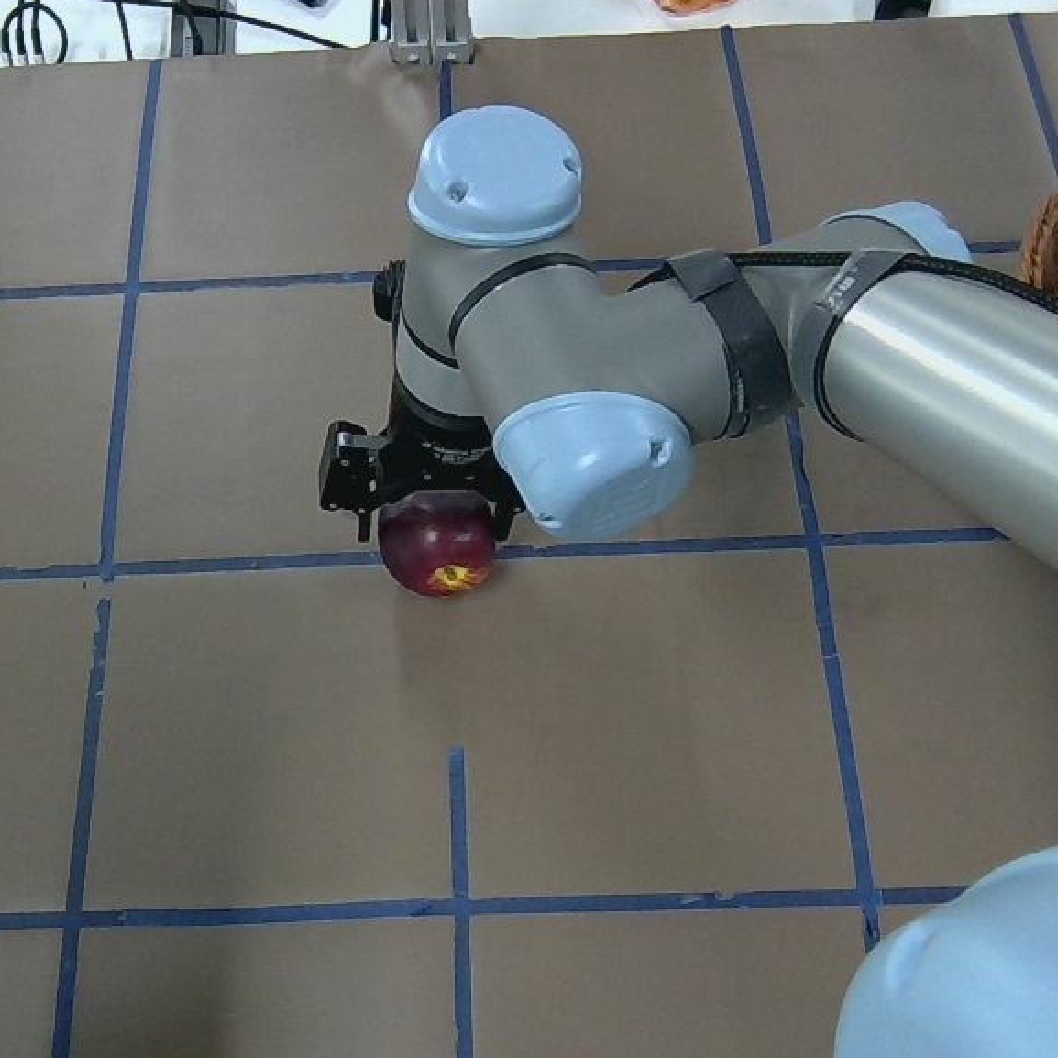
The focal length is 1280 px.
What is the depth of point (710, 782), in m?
0.807
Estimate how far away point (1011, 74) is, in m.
1.031
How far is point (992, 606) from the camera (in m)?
0.846
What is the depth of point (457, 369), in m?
0.646
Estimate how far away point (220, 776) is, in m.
0.830
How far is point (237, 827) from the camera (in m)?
0.815
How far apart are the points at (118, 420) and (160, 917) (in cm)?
36.4
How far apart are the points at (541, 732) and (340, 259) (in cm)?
40.8
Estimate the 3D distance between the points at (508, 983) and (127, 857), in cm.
25.0
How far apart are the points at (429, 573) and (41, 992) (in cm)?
35.2
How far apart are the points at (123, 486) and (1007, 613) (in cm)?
61.1
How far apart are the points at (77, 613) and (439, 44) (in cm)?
54.9
